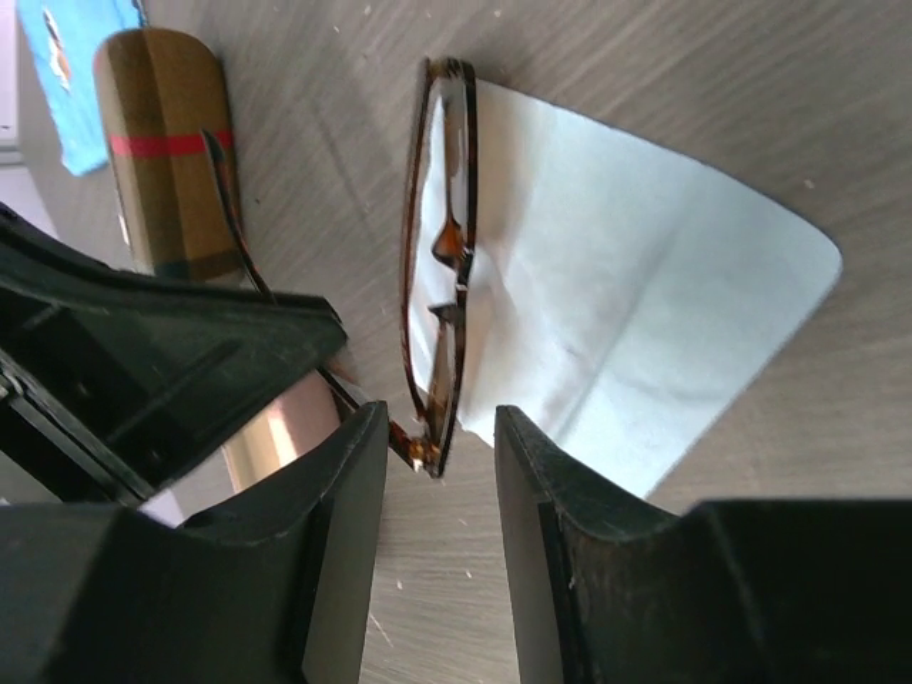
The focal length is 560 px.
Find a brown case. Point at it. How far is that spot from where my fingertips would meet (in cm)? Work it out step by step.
Where the fingertips would meet: at (440, 415), depth ≈ 14.9 cm
Brown case: at (160, 81), depth ≈ 27.4 cm
Ahead = object depth - fingertip depth = 27.4 - 14.9 = 12.5 cm
Right of the fingertips ≈ -14.0 cm
Down from the fingertips ≈ -15.0 cm
Distance = √(ahead² + right² + down²) = √(12.5² + (-14.0)² + (-15.0)²) = 24.0 cm
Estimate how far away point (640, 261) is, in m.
0.165
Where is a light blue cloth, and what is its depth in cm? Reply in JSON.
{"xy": [64, 29], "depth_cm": 43.3}
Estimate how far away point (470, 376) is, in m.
0.236
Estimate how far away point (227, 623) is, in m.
0.050
